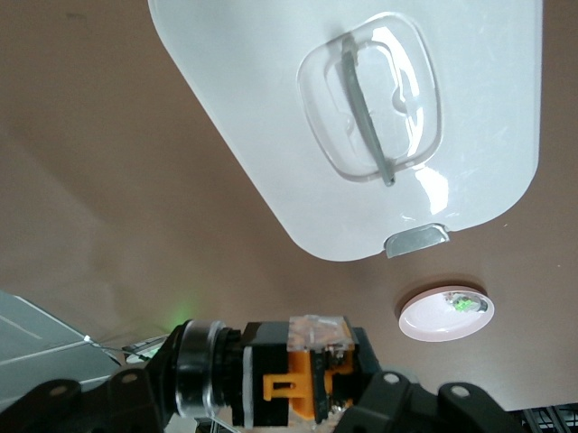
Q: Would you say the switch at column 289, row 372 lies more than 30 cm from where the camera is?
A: no
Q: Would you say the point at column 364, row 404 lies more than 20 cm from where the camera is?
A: no
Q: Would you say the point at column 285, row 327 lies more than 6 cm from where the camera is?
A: yes
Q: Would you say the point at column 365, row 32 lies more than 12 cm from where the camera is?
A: yes
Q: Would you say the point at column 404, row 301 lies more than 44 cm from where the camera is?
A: yes
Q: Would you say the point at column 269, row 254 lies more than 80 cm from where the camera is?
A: no
